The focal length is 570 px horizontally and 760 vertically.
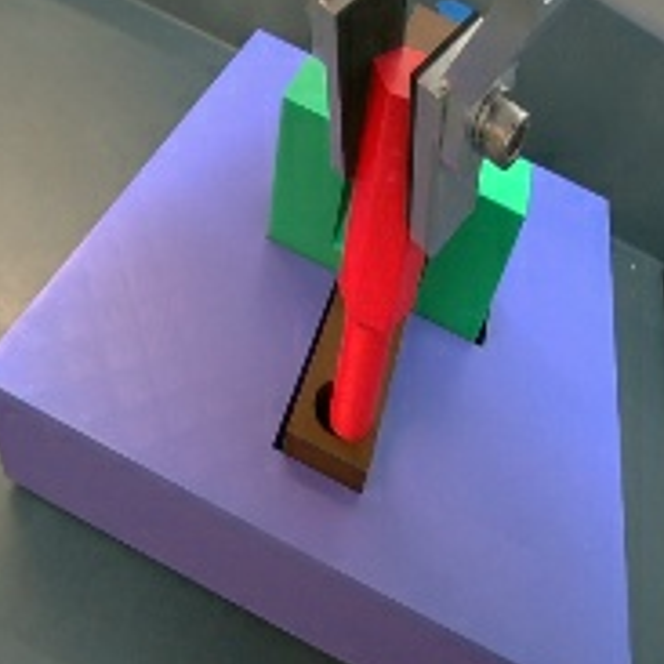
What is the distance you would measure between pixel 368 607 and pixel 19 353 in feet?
0.446

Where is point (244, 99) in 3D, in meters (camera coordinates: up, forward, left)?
(0.095, 0.307, 0.047)

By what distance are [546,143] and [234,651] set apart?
12.91 inches

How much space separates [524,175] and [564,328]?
0.070 meters

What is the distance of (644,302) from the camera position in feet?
1.236

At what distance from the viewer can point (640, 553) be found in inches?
10.78

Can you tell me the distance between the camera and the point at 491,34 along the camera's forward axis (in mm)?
100

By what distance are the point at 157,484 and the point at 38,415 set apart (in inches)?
1.72

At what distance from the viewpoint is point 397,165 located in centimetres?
14.1

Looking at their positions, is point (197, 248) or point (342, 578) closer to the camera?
point (342, 578)

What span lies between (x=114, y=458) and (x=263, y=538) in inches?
2.10

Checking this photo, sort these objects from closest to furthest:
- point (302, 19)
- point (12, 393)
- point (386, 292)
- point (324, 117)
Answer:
point (386, 292)
point (12, 393)
point (324, 117)
point (302, 19)

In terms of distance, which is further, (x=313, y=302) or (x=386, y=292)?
(x=313, y=302)

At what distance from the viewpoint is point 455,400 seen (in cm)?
22.9

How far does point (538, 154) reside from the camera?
40.5 centimetres

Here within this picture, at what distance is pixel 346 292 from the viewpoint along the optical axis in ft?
0.584

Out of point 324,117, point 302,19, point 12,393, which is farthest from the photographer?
point 302,19

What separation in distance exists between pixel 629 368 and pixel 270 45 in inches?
10.53

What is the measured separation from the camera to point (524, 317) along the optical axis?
0.262 meters

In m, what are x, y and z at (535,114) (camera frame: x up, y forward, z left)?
(0.118, 0.394, -0.147)

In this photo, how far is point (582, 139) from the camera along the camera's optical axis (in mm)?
391

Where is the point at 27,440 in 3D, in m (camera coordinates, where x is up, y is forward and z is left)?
(-0.029, 0.208, 0.107)
